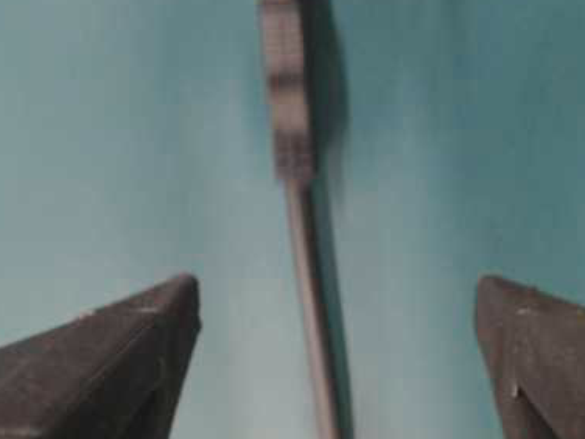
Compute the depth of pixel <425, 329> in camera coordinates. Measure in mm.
206 mm.
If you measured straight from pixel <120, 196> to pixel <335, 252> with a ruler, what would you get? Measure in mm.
45 mm.
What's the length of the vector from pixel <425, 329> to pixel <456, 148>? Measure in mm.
38 mm.
